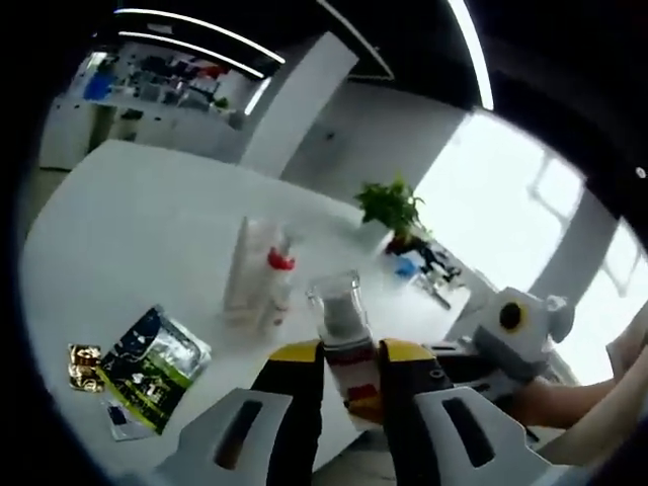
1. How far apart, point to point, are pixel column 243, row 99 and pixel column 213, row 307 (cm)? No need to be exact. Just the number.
562
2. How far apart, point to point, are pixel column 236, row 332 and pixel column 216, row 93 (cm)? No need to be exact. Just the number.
580
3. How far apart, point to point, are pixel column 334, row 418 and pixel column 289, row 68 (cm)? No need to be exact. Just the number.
309
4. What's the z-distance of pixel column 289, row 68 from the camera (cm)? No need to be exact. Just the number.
190
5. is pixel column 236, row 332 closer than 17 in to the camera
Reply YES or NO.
YES
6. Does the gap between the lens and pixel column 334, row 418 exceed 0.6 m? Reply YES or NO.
NO
